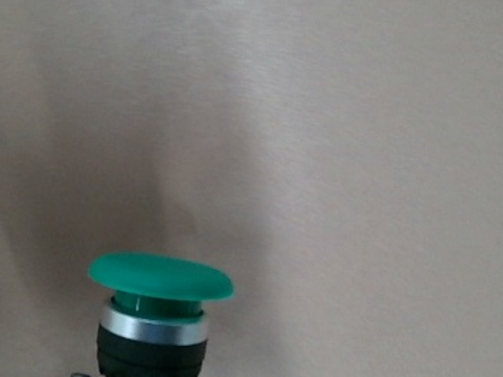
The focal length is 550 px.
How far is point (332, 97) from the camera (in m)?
0.180
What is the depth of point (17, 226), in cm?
18.6
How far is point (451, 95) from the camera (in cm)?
18.2
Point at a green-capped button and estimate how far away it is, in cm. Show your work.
Location: (153, 285)
Opposite edges: (92, 278), (231, 296)
Apparent span = √((231 − 92)² + (296 − 278)²) = 140 px
Physical span ≈ 3.8 cm
Depth = focal length × physical span ÷ apparent span = 550 × 3.8 ÷ 140 = 14.9 cm
